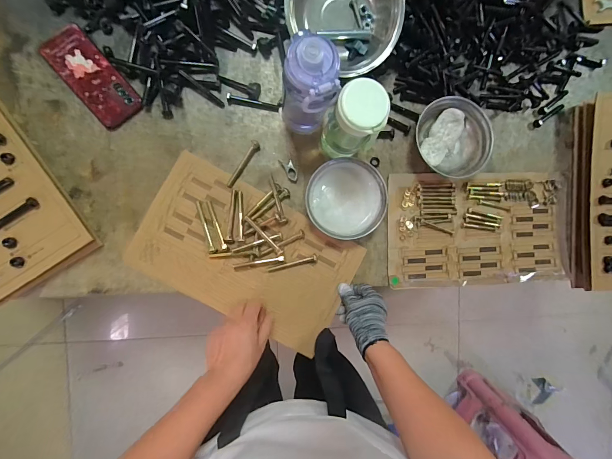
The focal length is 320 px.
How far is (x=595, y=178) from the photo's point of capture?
1.983 feet

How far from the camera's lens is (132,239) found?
0.59 m

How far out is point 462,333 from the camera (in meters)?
1.44

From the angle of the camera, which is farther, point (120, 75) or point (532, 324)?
point (532, 324)

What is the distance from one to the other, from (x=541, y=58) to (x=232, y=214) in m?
0.71

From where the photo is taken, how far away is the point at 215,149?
60.4 centimetres

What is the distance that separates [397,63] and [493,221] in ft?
1.20

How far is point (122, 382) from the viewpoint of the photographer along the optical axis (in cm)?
132.2

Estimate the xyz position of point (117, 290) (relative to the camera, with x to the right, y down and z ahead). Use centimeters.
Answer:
(-34.0, 11.1, 59.8)

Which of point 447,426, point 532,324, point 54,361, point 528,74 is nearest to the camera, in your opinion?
point 447,426

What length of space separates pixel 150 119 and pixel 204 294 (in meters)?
0.33

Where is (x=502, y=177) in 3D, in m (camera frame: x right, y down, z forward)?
(0.401, -0.106, 0.624)

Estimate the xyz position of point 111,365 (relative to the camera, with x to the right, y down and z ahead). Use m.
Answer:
(-0.774, 0.546, 1.318)

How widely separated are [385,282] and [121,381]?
49.24 inches

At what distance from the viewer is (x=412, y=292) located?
1.42 meters

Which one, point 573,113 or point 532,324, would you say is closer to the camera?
point 573,113

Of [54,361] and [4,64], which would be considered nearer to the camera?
[4,64]

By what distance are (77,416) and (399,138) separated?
1.61 metres

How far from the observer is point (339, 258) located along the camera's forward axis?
611 millimetres

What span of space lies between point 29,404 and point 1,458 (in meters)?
0.23

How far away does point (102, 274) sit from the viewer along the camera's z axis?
0.59 metres

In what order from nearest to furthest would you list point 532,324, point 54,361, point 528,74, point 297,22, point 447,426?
point 447,426 → point 297,22 → point 528,74 → point 54,361 → point 532,324

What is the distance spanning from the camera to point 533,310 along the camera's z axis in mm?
1462
